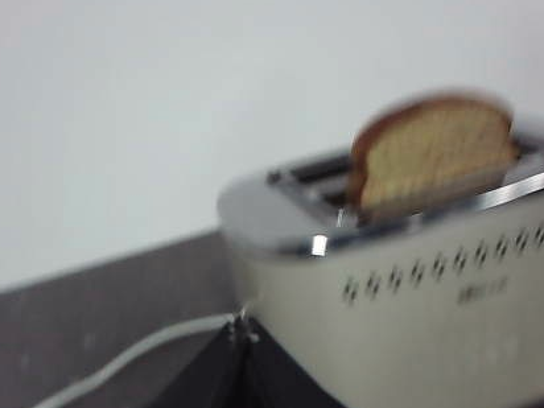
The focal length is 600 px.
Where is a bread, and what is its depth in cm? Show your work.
Pixel: (436, 143)
Endpoints: (352, 166), (509, 127)
Size in the image = √((509 − 352)² + (166 − 127)²) = 162 px
True size ≈ 9.4 cm
Distance from the camera = focal length × true size / size in the image = 600 × 9.4 / 162 = 34.8 cm
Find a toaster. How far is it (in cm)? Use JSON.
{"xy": [441, 316], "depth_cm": 34.8}
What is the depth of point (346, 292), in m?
0.33
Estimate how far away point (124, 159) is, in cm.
75.9
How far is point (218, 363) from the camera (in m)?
0.11
